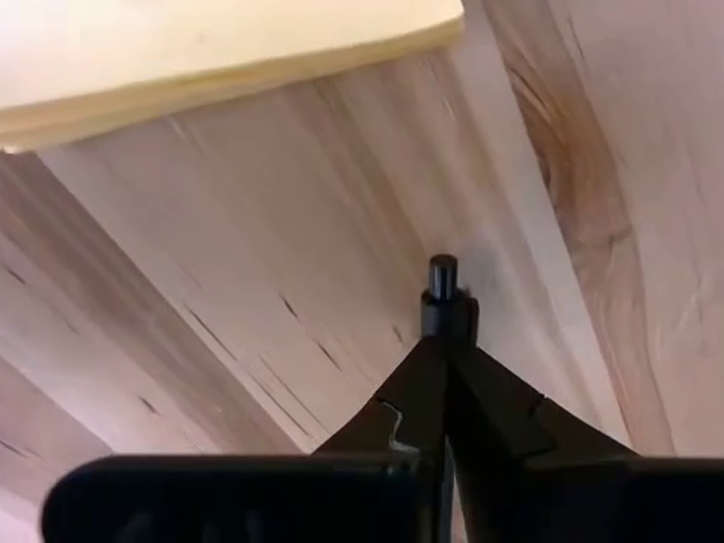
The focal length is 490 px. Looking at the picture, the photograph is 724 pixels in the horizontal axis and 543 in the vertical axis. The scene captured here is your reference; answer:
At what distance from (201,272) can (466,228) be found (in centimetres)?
6.0

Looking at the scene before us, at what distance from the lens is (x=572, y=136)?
0.318ft

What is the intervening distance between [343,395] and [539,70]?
0.091 meters

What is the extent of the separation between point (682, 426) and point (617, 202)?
0.270 ft

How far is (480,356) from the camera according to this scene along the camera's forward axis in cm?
8.9

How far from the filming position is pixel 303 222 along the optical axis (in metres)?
0.107

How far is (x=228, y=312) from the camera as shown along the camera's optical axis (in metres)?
0.118

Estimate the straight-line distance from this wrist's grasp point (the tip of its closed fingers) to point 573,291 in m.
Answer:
0.035

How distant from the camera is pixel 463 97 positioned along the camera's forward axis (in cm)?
9.4

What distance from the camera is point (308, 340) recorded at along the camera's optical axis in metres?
0.122

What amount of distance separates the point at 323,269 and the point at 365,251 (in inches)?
0.42

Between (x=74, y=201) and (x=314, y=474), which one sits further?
(x=74, y=201)

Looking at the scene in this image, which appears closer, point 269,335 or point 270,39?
point 270,39

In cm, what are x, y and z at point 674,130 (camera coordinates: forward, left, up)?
(9.6, -6.5, 3.0)

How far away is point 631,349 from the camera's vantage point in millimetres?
124

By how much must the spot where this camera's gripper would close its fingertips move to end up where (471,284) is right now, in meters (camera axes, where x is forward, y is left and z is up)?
(0.006, -0.005, 0.017)

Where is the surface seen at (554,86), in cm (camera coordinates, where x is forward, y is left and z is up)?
(9.2, -3.8, 3.6)

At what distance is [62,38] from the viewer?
0.250ft

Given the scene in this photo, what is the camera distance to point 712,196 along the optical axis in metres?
0.103

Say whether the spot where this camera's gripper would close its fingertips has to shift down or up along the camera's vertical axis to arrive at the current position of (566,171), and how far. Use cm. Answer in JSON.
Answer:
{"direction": "up", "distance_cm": 4.1}

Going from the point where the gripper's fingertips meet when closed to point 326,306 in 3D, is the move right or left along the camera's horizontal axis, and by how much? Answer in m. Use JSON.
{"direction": "left", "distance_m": 0.029}

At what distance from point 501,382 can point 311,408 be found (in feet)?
0.226

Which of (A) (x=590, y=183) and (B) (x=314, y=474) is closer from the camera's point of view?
(B) (x=314, y=474)

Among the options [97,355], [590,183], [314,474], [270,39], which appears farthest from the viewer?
[97,355]

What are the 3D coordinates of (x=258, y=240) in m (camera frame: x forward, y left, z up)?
(0.109, 0.022, 0.007)

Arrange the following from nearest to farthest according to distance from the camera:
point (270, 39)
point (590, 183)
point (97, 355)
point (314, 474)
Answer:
point (314, 474)
point (270, 39)
point (590, 183)
point (97, 355)

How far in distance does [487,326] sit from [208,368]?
0.071m
